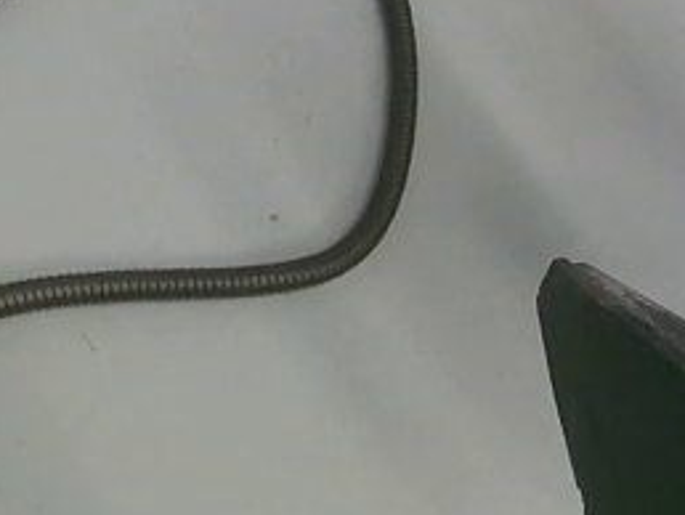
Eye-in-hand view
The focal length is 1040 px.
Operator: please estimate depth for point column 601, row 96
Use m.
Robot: Estimated at 0.584 m.
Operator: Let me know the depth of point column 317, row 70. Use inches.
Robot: Estimated at 20.6 in.
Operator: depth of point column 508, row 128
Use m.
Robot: Roughly 0.551 m from the viewpoint.
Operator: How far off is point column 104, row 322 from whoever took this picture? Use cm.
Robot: Its depth is about 43.2 cm.
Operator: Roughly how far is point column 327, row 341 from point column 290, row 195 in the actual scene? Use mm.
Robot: Roughly 72 mm.
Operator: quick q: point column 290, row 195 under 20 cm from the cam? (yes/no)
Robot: no
